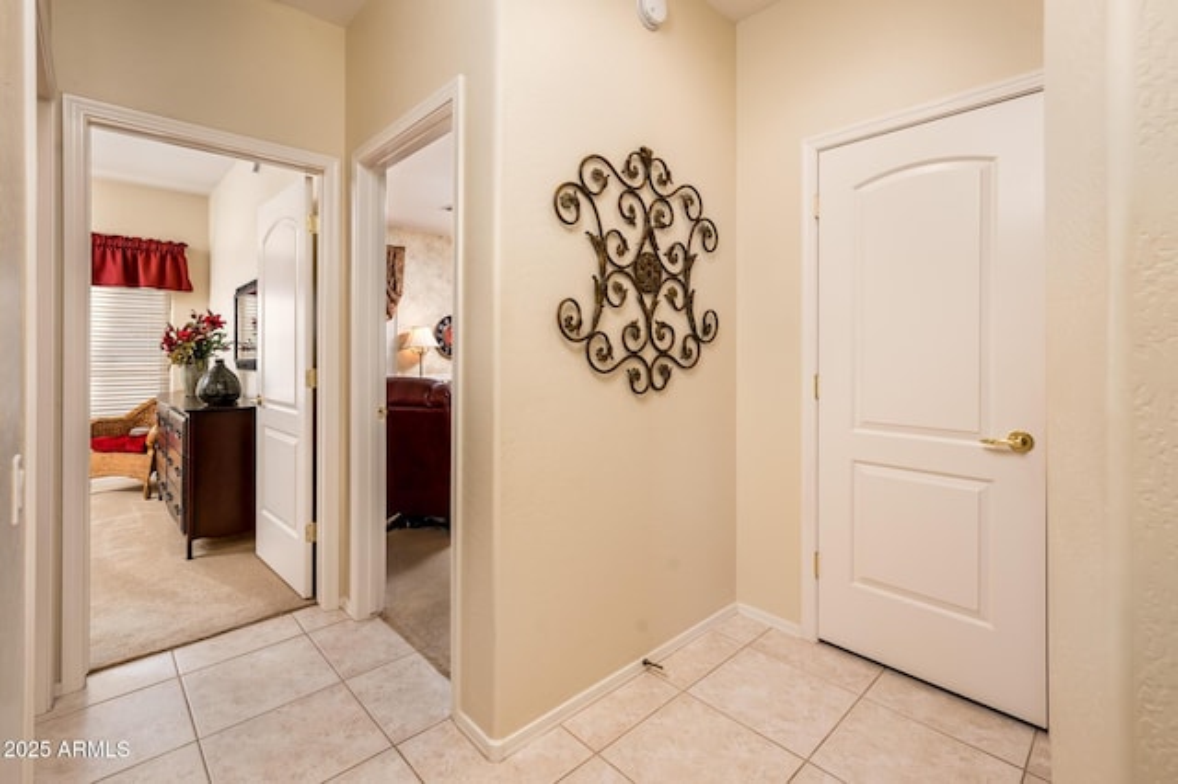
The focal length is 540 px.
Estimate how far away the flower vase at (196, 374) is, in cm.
368.0
